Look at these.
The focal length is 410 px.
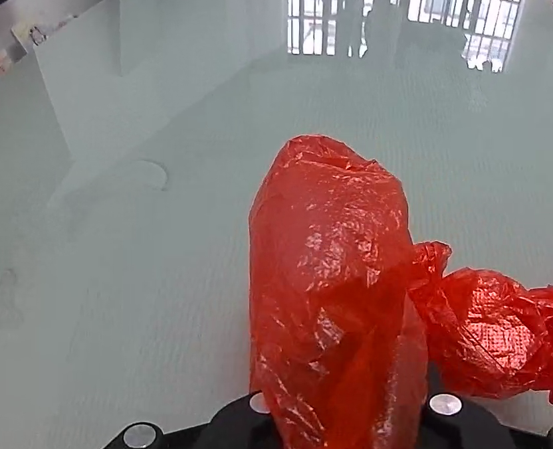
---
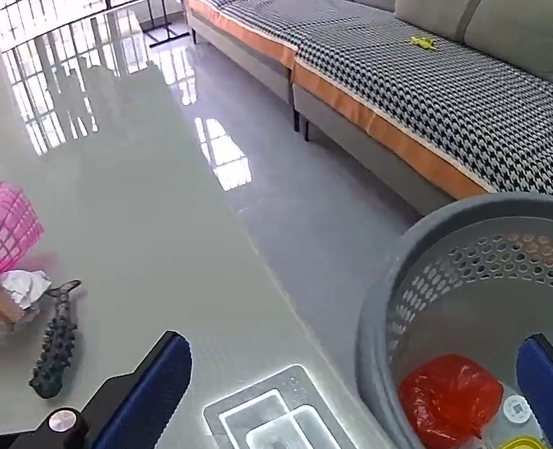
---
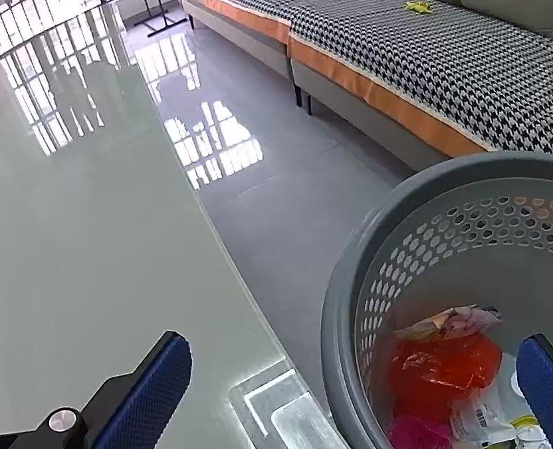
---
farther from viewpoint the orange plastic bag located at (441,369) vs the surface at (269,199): the surface at (269,199)
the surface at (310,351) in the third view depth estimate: 948 mm
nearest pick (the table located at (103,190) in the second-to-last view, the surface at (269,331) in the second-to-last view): the surface at (269,331) in the second-to-last view
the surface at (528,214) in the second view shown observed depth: 275 mm
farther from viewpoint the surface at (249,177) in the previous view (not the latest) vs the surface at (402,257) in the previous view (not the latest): the surface at (249,177) in the previous view (not the latest)
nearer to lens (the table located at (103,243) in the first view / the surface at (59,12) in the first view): the table located at (103,243) in the first view
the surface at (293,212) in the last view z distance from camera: 1283 mm
